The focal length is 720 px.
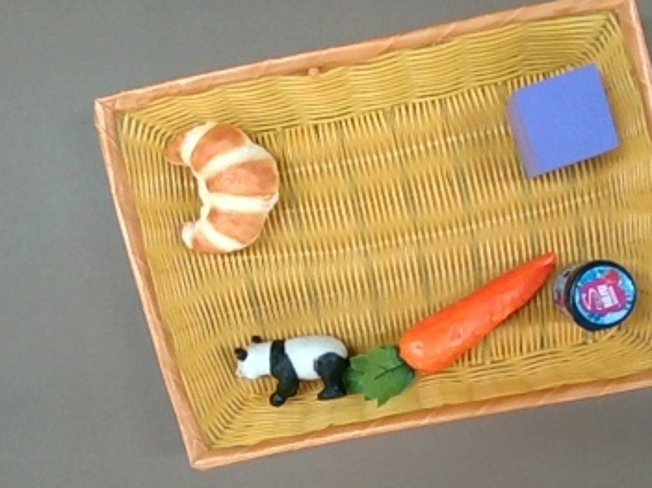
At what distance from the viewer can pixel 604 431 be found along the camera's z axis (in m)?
0.556

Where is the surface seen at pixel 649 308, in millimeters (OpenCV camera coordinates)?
(250, 49, 529)

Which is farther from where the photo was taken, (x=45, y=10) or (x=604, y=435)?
(x=45, y=10)

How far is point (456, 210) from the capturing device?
22.80 inches

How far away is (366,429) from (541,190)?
234mm

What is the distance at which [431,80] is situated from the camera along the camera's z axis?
559 millimetres

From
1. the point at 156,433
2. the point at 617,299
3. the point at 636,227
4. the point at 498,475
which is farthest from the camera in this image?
the point at 156,433

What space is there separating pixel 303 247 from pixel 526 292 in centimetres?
18.3

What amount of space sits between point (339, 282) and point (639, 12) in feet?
1.052

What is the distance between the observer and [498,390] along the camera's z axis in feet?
1.787

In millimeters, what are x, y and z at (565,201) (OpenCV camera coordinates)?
(191, -35, 564)

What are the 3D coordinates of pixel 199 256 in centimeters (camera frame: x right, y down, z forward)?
(-10.1, 1.2, 60.4)

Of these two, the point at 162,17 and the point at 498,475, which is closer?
the point at 498,475

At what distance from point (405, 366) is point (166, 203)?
230mm

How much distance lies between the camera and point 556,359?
557mm

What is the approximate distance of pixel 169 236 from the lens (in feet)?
1.952

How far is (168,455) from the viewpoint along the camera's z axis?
0.615 metres

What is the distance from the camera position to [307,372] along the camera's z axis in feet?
1.868

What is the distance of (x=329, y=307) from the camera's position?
595mm

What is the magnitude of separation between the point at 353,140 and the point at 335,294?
0.125m

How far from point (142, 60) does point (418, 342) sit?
0.318 metres

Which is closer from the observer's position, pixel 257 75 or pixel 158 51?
pixel 257 75

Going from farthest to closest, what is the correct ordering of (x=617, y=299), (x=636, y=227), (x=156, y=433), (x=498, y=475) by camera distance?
(x=156, y=433)
(x=498, y=475)
(x=636, y=227)
(x=617, y=299)
